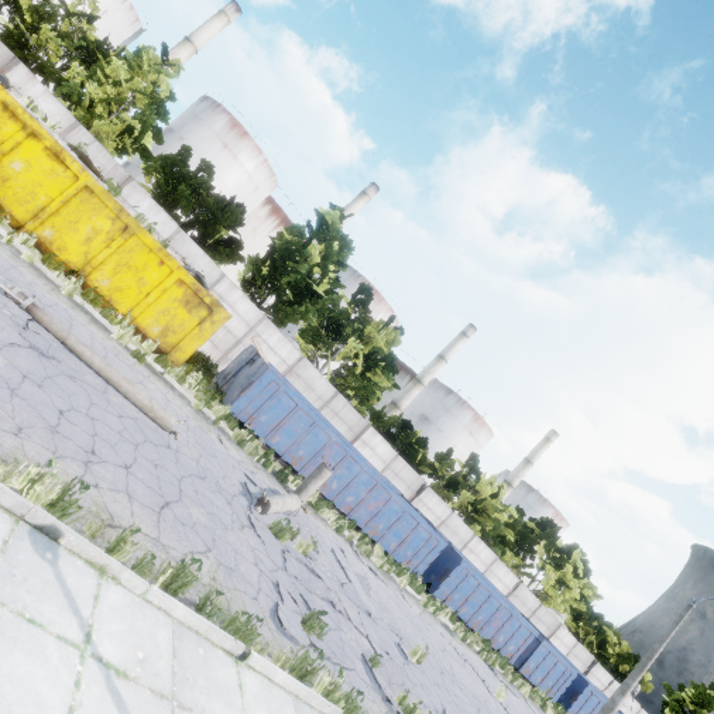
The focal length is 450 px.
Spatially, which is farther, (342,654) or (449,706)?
(449,706)

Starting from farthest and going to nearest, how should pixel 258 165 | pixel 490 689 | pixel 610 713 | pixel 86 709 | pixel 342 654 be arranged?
pixel 258 165
pixel 610 713
pixel 490 689
pixel 342 654
pixel 86 709

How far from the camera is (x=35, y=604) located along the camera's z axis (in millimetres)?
3792

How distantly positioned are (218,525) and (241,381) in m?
9.21

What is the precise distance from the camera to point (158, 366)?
13.0 m

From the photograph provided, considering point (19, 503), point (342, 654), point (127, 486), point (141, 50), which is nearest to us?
point (19, 503)

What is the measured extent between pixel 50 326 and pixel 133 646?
6.43 m

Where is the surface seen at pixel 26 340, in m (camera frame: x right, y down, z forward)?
(-5.63, -0.29, 7.35)

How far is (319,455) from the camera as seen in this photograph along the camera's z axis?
17.6m

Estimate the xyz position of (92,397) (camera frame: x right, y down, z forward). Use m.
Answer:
(-4.76, 0.70, 7.90)

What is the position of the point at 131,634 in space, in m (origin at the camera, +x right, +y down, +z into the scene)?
(-2.20, 2.68, 4.46)

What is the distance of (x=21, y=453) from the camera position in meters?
5.10

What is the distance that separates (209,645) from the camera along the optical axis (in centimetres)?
535

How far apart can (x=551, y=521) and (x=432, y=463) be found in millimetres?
14701

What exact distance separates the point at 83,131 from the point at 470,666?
25601 mm

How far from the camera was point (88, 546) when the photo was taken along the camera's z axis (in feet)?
15.2

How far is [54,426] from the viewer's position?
611cm

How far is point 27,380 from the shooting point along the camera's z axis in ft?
21.2

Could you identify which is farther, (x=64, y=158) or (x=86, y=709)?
(x=64, y=158)

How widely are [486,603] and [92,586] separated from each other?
72.7ft

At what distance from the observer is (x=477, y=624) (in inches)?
898

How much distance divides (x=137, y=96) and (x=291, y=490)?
18997mm

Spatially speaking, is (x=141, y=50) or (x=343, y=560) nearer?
(x=343, y=560)
